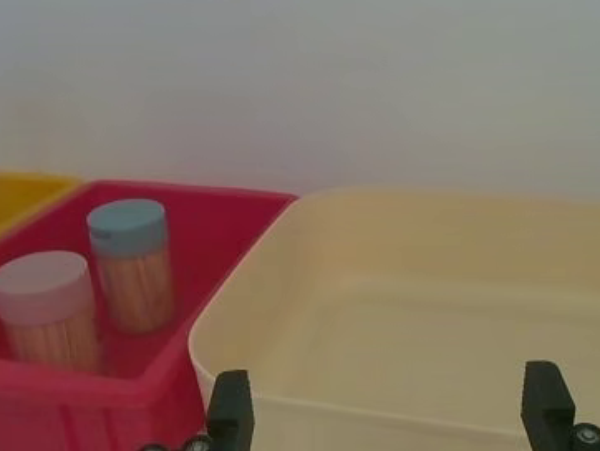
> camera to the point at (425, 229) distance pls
Looks like 17 inches.
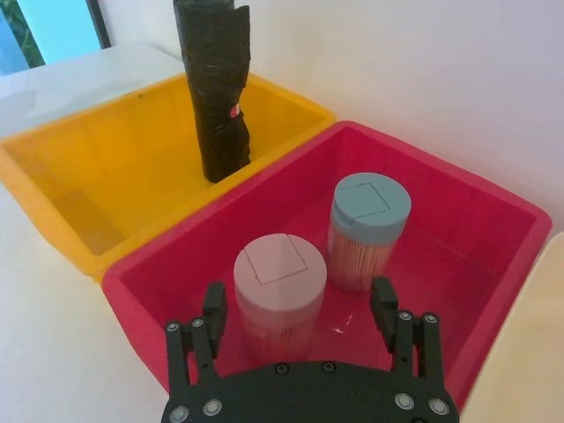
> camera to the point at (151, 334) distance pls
Looks like 7 inches.
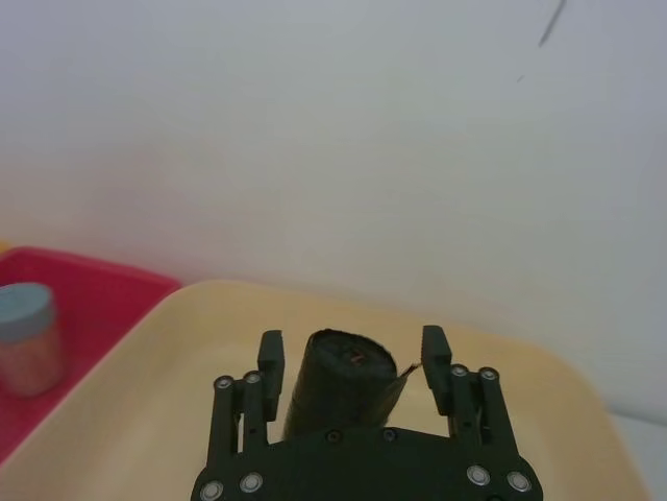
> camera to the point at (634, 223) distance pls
Looks like 11 inches.
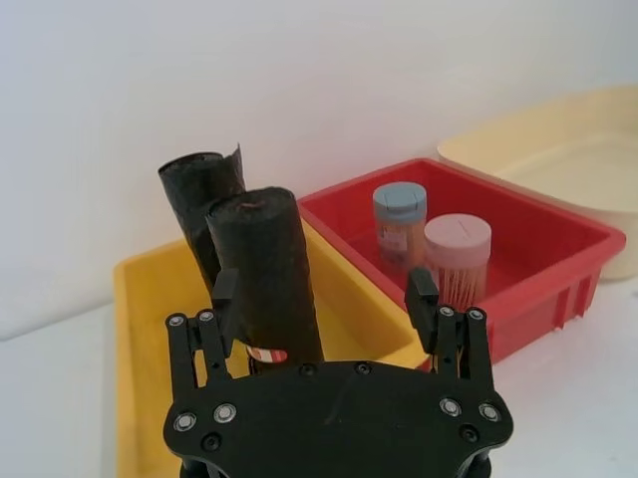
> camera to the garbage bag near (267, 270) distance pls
Looks like 8 inches.
